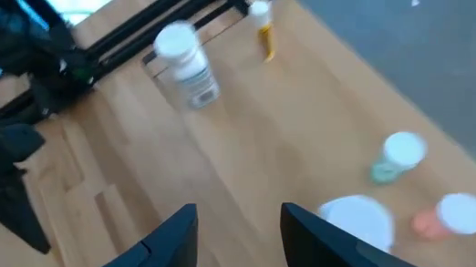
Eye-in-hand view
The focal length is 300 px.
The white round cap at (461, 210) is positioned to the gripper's right.
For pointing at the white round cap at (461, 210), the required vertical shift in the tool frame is down.
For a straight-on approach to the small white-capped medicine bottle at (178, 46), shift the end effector 46 mm to the left and 63 mm up.
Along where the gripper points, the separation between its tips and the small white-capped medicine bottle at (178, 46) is 194 mm.
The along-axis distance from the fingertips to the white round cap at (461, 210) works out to 73 mm.
